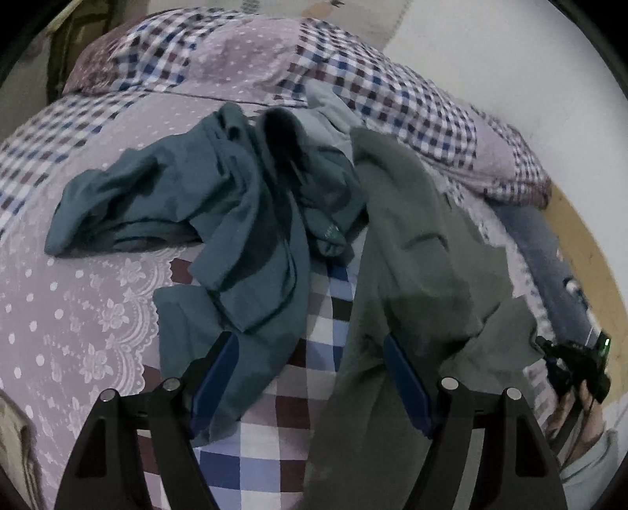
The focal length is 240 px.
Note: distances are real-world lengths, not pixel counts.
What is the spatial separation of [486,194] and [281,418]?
1015 millimetres

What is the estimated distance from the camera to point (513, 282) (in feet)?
1.566

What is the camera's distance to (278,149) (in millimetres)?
162

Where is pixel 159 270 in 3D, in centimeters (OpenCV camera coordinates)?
(-12.0, -0.2, 17.1)

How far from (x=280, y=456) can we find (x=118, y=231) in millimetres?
201

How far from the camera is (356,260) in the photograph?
0.247 m

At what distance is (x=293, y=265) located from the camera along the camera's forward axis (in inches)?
7.43

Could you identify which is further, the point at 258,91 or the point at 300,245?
the point at 258,91

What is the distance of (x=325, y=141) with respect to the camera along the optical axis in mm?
318

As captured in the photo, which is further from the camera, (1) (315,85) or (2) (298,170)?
(1) (315,85)

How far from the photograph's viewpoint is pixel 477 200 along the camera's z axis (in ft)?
2.400

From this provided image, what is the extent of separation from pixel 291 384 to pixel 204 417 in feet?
0.333

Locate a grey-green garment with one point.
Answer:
[416,251]

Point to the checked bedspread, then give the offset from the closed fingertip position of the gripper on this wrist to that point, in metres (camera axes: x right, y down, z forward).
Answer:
(314,412), offset (0.005, 0.063, 0.019)

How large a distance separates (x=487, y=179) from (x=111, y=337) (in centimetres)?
104.0

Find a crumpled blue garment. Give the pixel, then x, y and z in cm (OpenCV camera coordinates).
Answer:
(220, 212), at (-6.5, -4.5, 16.9)

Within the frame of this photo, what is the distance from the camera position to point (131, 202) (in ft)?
0.507

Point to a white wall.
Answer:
(491, 51)

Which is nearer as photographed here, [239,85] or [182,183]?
[182,183]

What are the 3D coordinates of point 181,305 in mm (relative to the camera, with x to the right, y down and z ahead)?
(-84, 22, 146)

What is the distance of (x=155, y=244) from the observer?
0.180m
